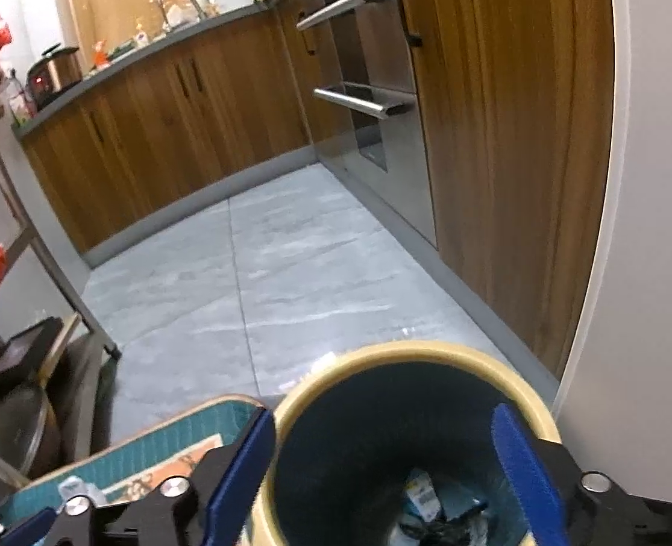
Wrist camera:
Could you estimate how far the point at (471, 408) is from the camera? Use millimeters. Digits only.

344

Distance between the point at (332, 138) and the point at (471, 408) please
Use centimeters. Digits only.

106.0

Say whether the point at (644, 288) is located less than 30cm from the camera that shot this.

yes

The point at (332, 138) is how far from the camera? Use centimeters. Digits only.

120.7

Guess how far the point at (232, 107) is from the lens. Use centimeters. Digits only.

140.8

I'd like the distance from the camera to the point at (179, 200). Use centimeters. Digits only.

153.7

